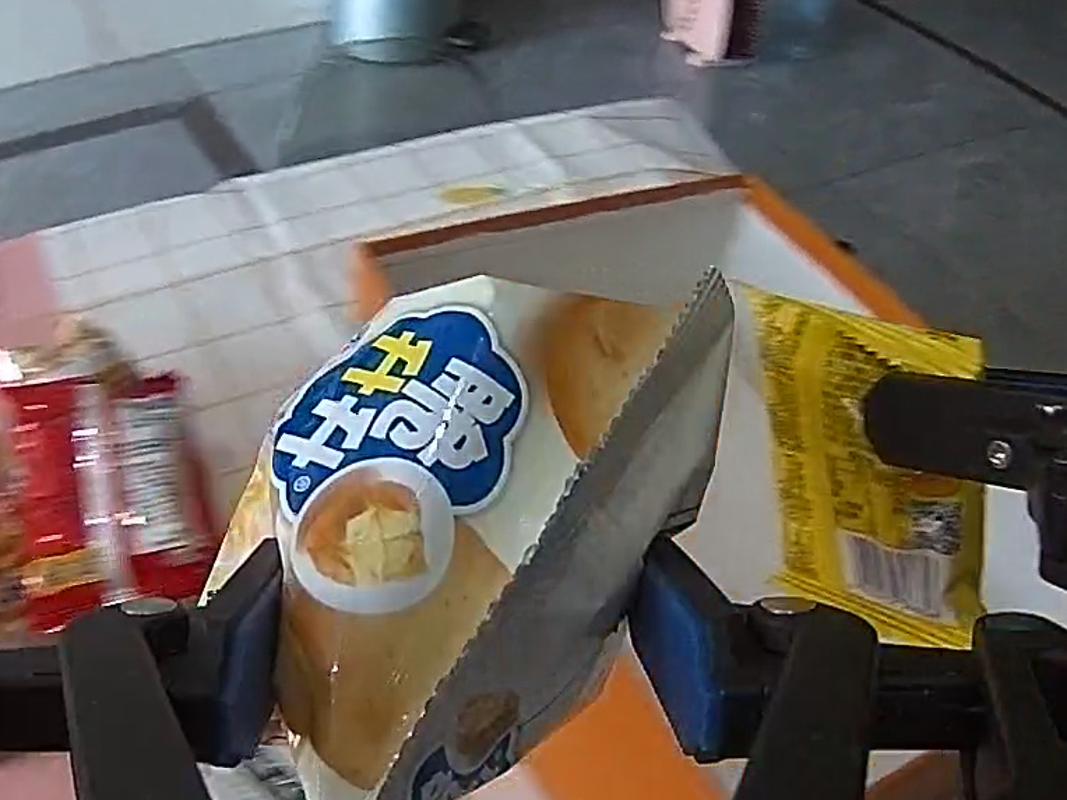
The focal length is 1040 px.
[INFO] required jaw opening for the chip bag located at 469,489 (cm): 5.3
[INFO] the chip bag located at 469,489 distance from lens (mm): 131
